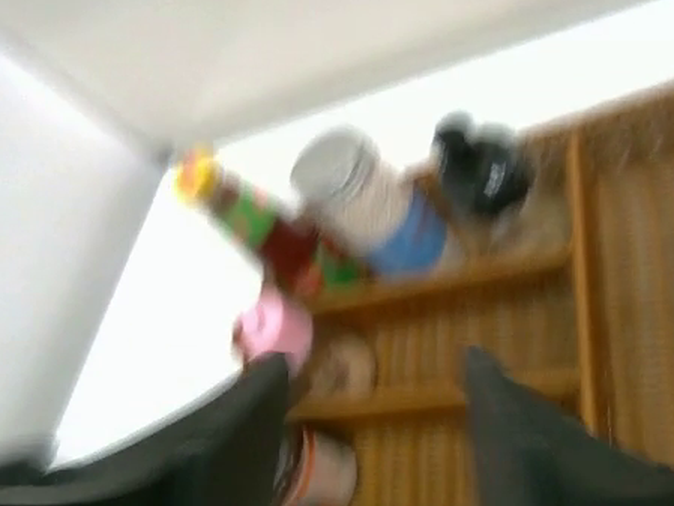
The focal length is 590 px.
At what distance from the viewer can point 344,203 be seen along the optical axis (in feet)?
1.227

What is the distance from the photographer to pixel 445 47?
24.56 inches

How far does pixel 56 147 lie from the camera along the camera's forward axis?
85.8cm

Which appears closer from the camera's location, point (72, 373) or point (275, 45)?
point (275, 45)

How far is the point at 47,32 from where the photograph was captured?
29.54 inches

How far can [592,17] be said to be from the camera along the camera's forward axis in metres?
0.546

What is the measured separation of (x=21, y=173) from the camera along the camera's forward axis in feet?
2.675

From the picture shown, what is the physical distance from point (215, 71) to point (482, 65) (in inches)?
12.98

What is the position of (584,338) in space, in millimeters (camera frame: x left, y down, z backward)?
(-141, 49, -323)

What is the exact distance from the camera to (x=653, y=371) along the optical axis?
0.336m

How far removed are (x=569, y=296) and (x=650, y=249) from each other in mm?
61

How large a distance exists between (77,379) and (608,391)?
0.651 m

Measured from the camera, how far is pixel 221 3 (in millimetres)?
643

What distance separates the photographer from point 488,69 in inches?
22.96

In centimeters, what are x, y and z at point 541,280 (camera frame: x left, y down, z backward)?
(-13.4, 1.8, -37.6)

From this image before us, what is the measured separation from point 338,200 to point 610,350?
0.197m

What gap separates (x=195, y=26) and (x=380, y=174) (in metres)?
0.399

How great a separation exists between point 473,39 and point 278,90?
9.97 inches

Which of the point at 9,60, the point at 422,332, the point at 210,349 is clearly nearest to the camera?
the point at 422,332

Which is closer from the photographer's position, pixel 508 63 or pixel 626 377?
pixel 626 377

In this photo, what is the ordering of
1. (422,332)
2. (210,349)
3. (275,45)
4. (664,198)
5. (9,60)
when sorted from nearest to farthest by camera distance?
(664,198)
(422,332)
(210,349)
(275,45)
(9,60)

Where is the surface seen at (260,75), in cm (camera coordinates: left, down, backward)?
(9.0, -21.2, -73.2)
